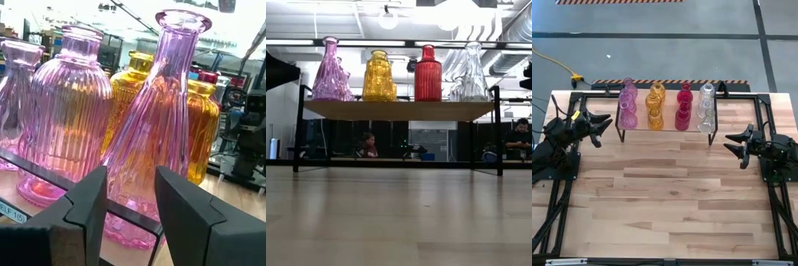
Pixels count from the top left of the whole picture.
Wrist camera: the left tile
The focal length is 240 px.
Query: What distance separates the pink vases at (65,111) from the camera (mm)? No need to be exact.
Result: Estimated at 161 mm.
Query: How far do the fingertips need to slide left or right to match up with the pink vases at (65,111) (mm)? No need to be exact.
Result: Estimate: 41 mm left.
